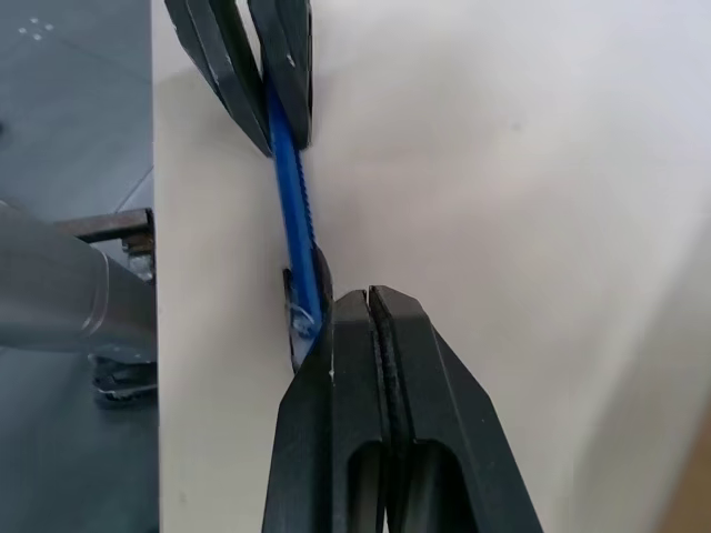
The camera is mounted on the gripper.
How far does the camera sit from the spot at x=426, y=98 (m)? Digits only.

0.160

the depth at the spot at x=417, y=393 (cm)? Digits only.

6.3

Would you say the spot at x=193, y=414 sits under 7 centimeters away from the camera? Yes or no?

No.

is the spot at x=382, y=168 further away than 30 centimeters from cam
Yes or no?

No.

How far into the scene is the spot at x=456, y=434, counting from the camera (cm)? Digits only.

5.8

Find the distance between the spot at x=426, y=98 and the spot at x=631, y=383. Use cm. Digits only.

11.5

